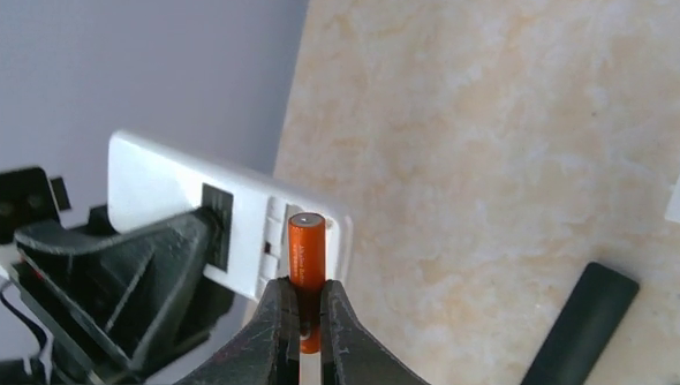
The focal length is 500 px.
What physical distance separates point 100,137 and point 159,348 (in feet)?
1.662

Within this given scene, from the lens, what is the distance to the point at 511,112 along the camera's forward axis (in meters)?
0.474

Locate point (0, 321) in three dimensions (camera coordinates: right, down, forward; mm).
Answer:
(-417, 157, 585)

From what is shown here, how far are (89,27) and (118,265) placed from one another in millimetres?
516

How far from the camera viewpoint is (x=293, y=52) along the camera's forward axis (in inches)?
32.91

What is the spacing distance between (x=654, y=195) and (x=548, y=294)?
109 millimetres

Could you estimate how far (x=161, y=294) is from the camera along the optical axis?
0.725ft

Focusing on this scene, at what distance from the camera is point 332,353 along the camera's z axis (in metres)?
0.089

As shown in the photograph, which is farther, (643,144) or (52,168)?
(52,168)

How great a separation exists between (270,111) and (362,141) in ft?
0.814

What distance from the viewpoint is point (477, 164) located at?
1.610 feet

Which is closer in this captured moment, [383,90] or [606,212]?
[606,212]

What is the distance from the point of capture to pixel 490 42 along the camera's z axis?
0.510 meters

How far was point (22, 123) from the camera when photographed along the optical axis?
0.589 metres

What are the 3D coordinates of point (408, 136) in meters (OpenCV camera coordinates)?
(0.076, -0.062, 0.565)

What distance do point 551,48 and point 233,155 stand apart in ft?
1.581

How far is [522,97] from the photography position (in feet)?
1.542

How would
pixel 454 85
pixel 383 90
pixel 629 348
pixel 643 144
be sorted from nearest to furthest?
pixel 629 348, pixel 643 144, pixel 454 85, pixel 383 90

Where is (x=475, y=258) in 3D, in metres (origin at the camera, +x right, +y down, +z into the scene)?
(0.127, 0.063, 0.469)

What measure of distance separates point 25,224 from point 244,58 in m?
0.547

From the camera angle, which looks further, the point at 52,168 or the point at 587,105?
the point at 52,168

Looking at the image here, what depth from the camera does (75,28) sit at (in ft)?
2.037

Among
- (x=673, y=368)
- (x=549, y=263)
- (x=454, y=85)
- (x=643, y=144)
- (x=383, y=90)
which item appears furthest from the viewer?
(x=383, y=90)
